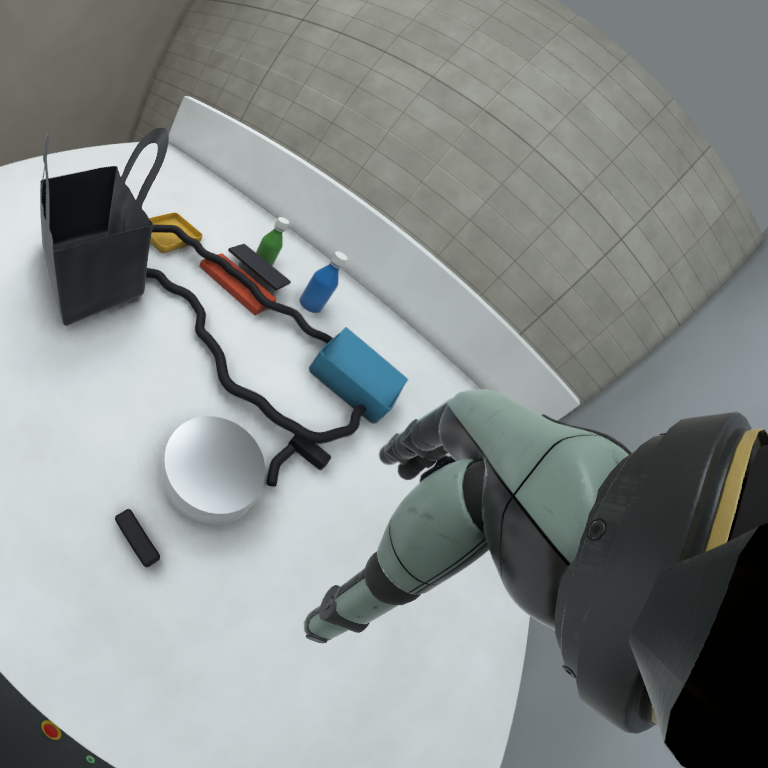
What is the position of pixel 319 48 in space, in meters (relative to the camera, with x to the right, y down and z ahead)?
(-0.255, -1.324, 0.804)

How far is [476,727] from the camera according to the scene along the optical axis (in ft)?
0.925

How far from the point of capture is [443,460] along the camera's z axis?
0.208 metres

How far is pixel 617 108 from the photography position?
0.636 m

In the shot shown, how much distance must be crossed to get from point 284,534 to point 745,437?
1.345 feet

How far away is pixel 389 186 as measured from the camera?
3.518 feet

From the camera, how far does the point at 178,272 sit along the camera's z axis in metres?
0.492

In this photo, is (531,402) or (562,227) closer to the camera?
(531,402)

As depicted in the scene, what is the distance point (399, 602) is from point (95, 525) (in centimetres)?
33.5

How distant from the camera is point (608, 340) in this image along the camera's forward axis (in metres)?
1.084

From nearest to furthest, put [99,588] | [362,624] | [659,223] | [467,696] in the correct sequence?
[362,624], [99,588], [467,696], [659,223]

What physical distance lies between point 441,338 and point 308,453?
535 millimetres

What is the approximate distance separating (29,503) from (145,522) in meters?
0.142

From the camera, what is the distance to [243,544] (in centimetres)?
31.9

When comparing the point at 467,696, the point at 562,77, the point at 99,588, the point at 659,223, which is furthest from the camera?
the point at 659,223

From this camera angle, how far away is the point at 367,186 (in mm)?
1095

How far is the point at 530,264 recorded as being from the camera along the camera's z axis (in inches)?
41.70

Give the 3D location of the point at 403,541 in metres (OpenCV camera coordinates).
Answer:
(0.006, 0.046, 0.089)

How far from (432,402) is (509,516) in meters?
0.649

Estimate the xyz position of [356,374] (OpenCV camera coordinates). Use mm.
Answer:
(-46, -16, 556)

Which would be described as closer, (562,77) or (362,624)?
(362,624)

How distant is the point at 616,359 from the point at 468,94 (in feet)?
3.757

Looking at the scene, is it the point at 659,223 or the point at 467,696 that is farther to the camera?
the point at 659,223
